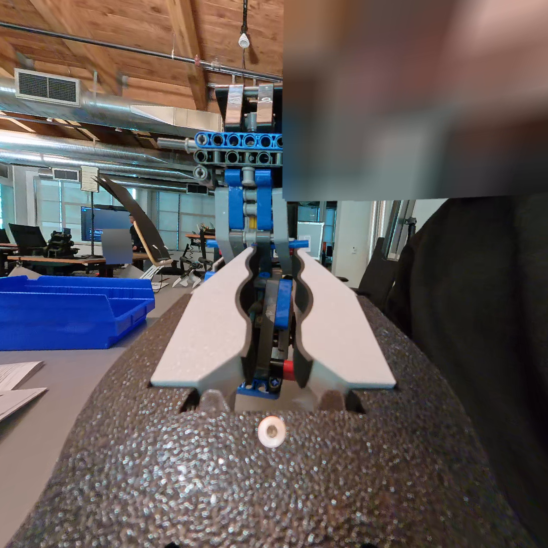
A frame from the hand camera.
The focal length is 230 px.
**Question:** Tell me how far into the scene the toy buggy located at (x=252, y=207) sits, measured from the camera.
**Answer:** 131 millimeters.

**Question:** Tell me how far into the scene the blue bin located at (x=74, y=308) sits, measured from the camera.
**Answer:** 388 millimeters.

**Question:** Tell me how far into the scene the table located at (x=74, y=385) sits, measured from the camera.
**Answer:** 304 millimeters.

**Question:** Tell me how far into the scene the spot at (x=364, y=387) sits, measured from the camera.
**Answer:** 63 millimeters.

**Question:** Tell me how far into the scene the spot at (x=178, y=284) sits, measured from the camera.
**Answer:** 1317 millimeters.

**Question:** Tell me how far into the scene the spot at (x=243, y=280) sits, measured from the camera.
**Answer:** 104 millimeters.

